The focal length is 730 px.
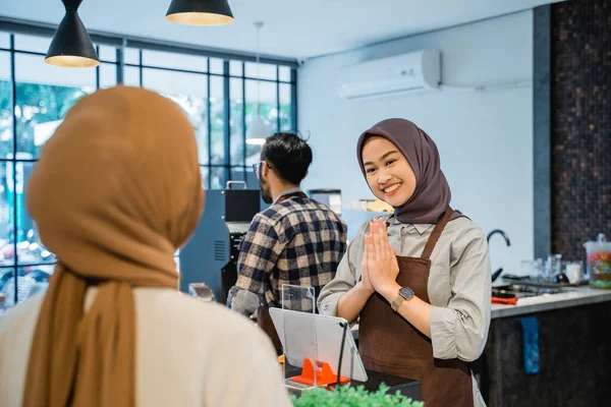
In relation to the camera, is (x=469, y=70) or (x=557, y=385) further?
(x=469, y=70)

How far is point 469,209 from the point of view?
24.8 feet

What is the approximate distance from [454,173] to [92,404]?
7.15 m

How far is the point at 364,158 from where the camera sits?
2264mm

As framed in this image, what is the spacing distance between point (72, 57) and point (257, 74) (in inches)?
218

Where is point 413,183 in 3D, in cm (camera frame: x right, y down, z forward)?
(32, -6, 217)

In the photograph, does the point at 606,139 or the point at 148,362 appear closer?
the point at 148,362

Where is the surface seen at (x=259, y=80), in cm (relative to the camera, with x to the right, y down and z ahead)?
(-61, -163, 967)

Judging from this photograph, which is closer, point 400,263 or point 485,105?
point 400,263

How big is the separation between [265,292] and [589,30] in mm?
4795

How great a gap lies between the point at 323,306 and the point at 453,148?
5723mm

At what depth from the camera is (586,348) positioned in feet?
13.8

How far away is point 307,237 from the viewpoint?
2951 millimetres

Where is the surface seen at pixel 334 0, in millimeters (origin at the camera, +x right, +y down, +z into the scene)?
(263, -1838, 6602)

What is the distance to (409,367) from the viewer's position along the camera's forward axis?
2.09 m

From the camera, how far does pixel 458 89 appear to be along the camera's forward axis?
7.59 meters

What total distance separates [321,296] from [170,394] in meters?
1.49

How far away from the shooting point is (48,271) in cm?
812

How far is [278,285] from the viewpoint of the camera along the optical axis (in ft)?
9.64

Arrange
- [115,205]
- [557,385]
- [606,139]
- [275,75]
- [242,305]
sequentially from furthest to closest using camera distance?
[275,75], [606,139], [557,385], [242,305], [115,205]

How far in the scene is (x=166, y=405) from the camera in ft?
2.85

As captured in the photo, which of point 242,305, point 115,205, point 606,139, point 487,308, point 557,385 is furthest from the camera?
point 606,139

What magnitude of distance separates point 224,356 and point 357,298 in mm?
1313
